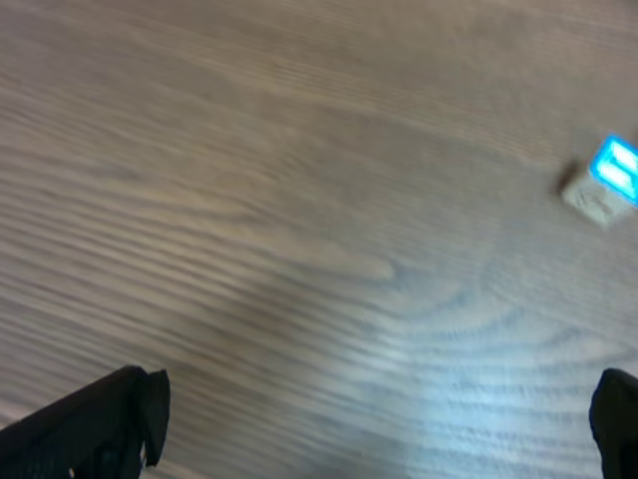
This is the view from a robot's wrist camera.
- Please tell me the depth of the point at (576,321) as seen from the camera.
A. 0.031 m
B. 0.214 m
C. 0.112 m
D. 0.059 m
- B
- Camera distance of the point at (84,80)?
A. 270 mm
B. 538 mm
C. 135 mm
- A
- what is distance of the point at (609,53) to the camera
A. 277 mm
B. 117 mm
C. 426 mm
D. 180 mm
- A
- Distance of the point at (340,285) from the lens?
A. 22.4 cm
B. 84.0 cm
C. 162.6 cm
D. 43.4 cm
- A
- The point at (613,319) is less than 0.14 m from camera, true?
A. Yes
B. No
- B
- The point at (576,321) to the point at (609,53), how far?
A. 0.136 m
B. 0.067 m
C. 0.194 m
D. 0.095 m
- C
